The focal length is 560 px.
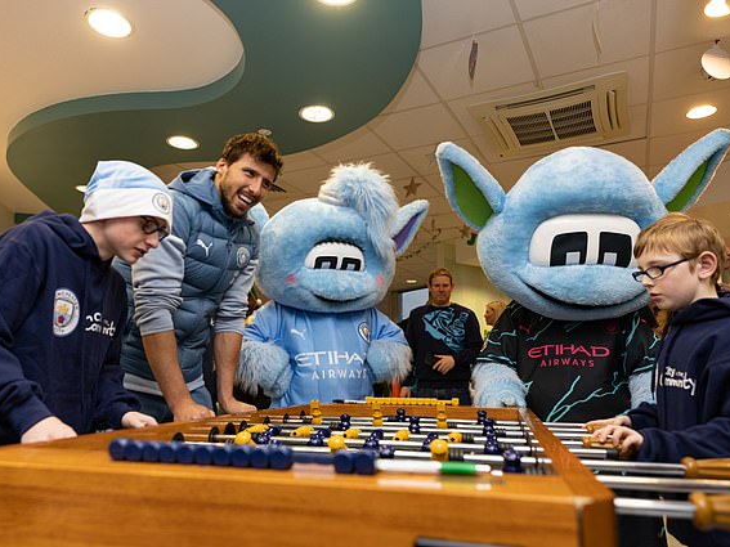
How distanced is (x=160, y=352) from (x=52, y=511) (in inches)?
42.2

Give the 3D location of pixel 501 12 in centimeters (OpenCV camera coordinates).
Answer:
(62, -120, 255)

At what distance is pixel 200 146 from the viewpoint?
12.9 feet

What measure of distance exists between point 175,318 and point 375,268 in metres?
0.84

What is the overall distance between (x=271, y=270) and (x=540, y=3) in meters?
1.68

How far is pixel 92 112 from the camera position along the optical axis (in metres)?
3.43

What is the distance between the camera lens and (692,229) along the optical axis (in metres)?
1.30

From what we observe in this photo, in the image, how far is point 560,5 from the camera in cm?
250

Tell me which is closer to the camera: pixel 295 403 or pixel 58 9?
pixel 295 403

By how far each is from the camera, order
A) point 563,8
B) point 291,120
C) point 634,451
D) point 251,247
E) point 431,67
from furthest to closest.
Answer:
point 291,120
point 431,67
point 563,8
point 251,247
point 634,451

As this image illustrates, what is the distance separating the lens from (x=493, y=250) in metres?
1.92

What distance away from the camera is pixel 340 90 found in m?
3.23

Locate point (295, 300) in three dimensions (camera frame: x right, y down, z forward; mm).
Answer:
(-276, 107, 2210)

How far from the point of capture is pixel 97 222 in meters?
1.32

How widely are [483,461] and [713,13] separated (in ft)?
8.76

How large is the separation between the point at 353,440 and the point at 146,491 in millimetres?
538

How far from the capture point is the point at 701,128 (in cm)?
378

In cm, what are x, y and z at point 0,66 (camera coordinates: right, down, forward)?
(-201, -114, 306)

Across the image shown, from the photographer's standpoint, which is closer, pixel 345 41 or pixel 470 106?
pixel 345 41

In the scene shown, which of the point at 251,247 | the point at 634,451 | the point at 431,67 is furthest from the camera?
the point at 431,67

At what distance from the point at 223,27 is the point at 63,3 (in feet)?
2.32

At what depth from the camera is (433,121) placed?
363 cm

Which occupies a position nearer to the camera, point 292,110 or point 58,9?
point 58,9
